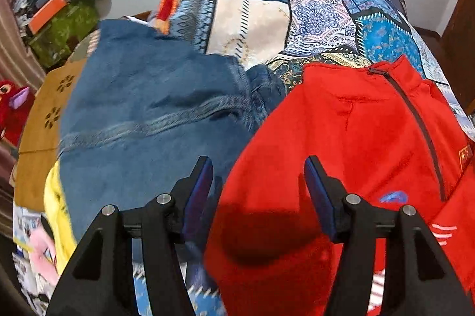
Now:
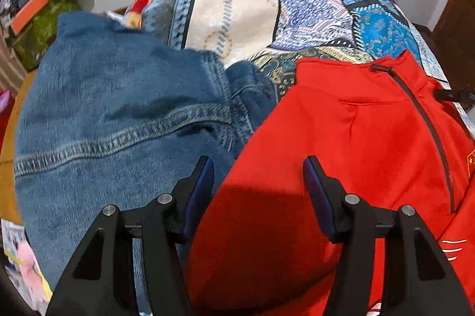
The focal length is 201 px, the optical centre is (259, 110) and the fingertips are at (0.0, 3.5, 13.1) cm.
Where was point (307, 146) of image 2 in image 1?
[308, 132]
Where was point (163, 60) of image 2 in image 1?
[197, 62]
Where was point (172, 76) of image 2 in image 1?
[205, 75]
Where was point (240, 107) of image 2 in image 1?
[258, 99]
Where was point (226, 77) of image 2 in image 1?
[247, 77]
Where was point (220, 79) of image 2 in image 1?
[242, 78]
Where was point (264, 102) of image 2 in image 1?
[276, 96]
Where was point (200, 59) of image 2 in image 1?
[226, 62]
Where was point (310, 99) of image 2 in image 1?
[313, 96]
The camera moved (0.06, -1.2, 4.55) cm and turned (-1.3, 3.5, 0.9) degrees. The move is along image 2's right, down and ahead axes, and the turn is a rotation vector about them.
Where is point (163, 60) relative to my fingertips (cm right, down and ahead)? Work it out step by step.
Same point in image 1: (197, 62)
Lens distortion: too large to triangulate
Depth by eye: about 14.3 cm
Right of the camera: about -7.6 cm
Down from the camera: about -3.9 cm
From the fingertips = (right, down, depth) - fingertips = (-7.6, -3.9, 14.3) - (0.0, 3.5, 13.1) = (-7.6, -7.4, 1.2) cm
Between the fingers? no
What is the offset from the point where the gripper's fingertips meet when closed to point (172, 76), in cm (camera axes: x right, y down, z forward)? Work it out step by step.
Same point in image 1: (205, 75)
Lens distortion: too large to triangulate
Depth by eye: about 13.7 cm
Right of the camera: about -6.4 cm
Down from the camera: about -2.5 cm
From the fingertips = (right, down, depth) - fingertips = (-6.4, -2.5, 13.7) - (0.0, 3.5, 13.1) = (-6.4, -6.0, 0.6) cm
Between the fingers? no
